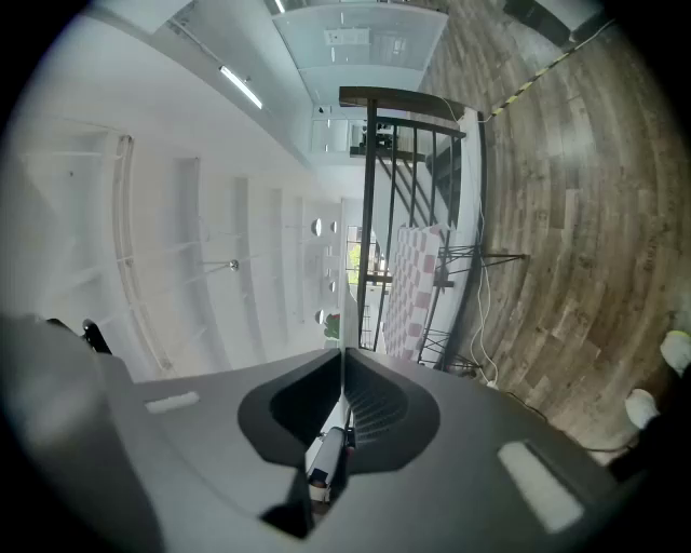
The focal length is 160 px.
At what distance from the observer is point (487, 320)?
1.093 metres

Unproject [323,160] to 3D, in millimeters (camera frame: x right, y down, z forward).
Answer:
(-580, -2806, 3598)

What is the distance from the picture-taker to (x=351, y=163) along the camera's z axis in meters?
3.555

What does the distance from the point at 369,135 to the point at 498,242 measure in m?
1.427

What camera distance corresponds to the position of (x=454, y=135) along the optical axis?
44.65 inches

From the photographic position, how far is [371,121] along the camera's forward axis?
1.169m

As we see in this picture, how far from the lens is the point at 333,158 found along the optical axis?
3562mm

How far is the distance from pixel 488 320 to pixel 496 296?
0.212 meters

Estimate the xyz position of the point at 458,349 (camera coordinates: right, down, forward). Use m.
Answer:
(1.169, 0.802, 1.429)

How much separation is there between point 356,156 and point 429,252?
8.808 ft

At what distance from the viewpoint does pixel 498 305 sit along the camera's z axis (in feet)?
3.259

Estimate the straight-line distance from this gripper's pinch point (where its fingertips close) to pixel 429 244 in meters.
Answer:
0.761

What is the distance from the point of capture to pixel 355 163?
3546 millimetres

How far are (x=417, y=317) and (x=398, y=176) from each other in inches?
106.88

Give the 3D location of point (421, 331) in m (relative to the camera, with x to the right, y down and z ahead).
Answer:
(0.427, 0.332, 0.856)

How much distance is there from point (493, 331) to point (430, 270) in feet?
3.046

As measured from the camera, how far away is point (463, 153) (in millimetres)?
1218

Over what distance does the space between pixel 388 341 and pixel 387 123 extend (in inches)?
78.70

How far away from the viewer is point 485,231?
118.2 centimetres
